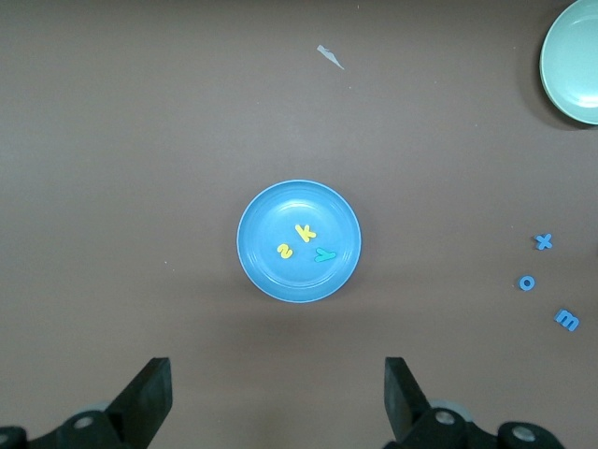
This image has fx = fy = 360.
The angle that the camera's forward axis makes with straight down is 4°.
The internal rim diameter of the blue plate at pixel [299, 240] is 0.184 m.
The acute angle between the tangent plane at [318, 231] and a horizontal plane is 1°.
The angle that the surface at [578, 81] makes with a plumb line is 89°.
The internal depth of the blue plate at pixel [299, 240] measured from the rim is 0.017 m.
